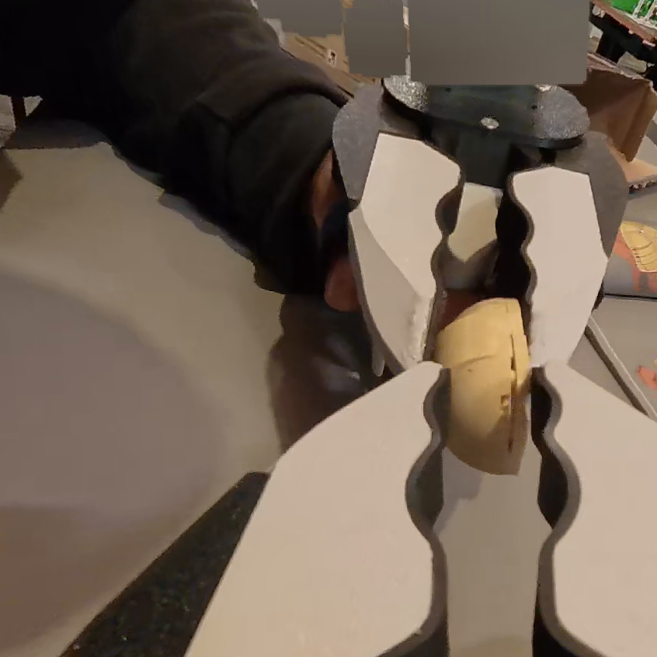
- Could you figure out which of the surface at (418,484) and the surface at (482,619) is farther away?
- The more distant is the surface at (482,619).
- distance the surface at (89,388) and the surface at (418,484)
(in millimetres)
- I get 195 millimetres.
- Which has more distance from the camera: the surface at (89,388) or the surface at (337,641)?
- My answer is the surface at (89,388).
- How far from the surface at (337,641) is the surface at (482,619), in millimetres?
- Roughly 147 millimetres.
